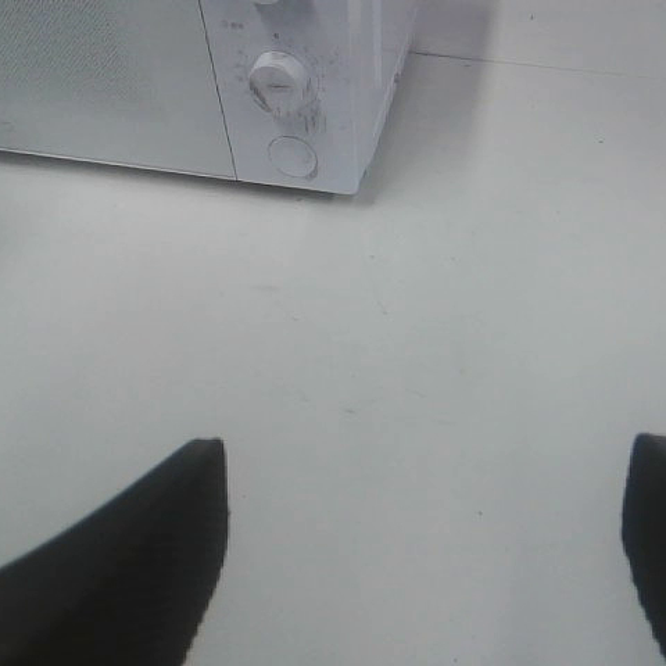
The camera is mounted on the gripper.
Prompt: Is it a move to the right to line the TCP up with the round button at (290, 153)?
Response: No.

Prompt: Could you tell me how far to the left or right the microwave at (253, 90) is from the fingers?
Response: Close to 104 mm left.

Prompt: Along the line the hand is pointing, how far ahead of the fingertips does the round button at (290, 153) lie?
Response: 407 mm along the approach axis.

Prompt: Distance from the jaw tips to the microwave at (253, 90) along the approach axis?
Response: Still 367 mm.

